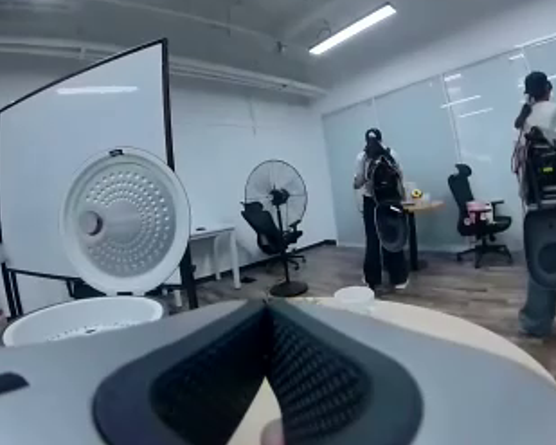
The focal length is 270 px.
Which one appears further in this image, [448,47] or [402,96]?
[402,96]

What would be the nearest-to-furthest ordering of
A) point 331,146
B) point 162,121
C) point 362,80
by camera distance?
point 162,121
point 362,80
point 331,146

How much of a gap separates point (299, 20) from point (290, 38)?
37.4 centimetres

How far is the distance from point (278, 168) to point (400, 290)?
5.640 ft

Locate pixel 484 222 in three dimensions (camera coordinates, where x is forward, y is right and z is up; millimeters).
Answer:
(2610, 2268, -84)

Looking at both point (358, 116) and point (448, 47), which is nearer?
point (448, 47)

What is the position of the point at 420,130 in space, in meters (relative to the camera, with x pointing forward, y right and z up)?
(3.349, 1.980, 1.202)

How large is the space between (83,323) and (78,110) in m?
0.92

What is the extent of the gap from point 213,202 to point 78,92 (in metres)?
2.65

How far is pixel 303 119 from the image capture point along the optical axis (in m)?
4.49

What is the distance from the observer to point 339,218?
15.234 ft

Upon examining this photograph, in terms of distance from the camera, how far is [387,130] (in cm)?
370.8

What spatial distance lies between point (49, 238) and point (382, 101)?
13.712 ft

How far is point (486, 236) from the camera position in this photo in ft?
9.31

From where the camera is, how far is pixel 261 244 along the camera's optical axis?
12.440 ft

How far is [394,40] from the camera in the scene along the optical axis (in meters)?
3.26

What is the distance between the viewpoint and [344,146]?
4320 millimetres

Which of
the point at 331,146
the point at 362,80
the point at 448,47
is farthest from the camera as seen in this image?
the point at 331,146

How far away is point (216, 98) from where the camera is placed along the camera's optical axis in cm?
352.8

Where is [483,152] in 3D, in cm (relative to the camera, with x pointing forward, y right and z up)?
(280.6, 253.3, 75.9)

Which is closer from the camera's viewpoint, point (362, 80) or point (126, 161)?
point (126, 161)

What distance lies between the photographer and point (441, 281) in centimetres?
250.1

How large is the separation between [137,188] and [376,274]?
264.9 centimetres
